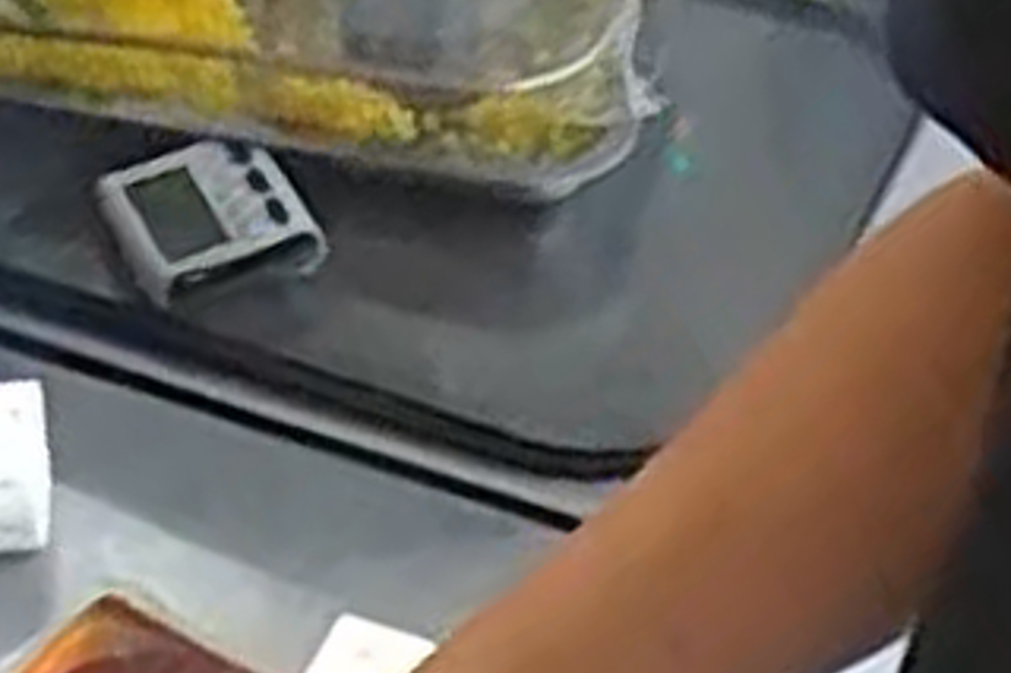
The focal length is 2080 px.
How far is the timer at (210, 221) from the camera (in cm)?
78.1
